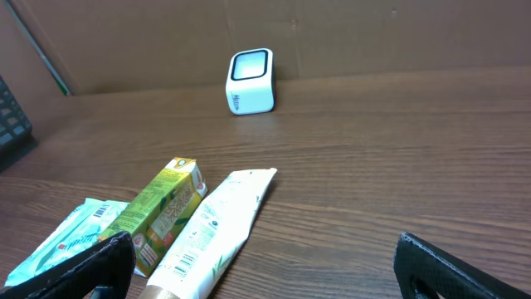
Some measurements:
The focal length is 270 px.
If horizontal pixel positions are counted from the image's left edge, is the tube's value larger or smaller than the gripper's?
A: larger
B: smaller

B

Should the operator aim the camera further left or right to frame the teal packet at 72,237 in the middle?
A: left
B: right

A

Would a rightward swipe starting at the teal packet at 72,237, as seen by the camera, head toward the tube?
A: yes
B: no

A

